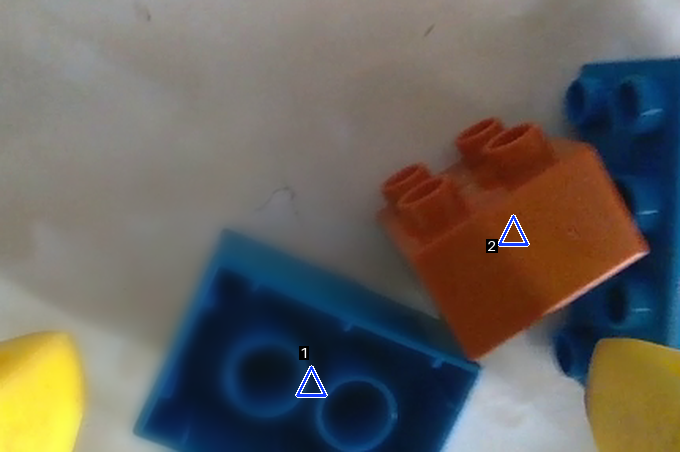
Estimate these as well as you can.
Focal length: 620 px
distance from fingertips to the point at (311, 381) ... 14 mm
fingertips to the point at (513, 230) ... 34 mm
